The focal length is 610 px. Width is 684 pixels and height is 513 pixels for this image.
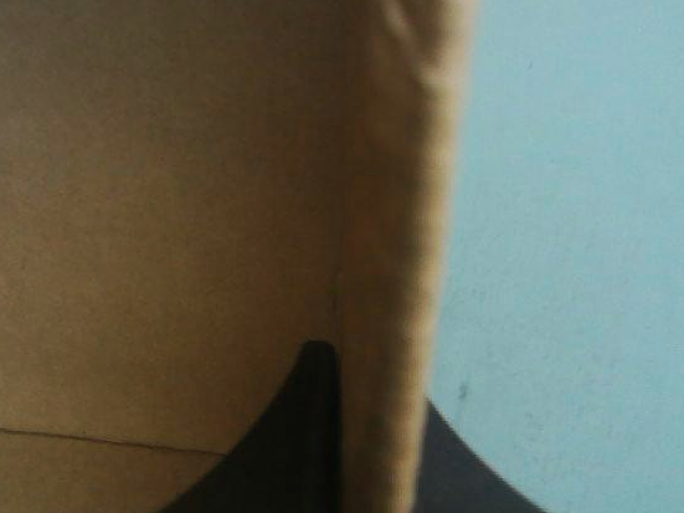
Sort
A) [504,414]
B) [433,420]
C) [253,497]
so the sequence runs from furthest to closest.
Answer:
[504,414] → [433,420] → [253,497]

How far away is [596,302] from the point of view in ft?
1.208

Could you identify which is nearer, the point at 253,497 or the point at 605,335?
the point at 253,497

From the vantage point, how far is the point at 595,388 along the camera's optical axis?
0.360 metres

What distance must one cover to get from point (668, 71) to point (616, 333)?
0.178m

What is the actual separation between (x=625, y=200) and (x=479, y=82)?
116mm

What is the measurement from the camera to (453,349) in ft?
1.162

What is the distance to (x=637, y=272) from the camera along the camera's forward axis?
0.374 meters

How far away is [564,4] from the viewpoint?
40.2 cm

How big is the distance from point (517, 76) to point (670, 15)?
0.396ft

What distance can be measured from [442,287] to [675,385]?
148 mm

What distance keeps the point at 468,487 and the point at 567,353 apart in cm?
31.1

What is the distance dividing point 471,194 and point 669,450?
7.24 inches

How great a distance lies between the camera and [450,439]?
85 mm

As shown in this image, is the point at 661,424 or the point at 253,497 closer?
the point at 253,497

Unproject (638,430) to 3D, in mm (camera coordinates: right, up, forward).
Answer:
(169, -99, 358)

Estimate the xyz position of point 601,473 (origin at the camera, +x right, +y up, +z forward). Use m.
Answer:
(0.145, -0.121, 0.352)

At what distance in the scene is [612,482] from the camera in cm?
35.2

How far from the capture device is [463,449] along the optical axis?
85mm

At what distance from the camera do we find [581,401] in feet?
1.172

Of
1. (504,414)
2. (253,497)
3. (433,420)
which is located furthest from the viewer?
(504,414)

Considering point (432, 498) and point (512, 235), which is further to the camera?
point (512, 235)

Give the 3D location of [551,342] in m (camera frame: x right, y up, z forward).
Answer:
(0.122, -0.050, 0.361)
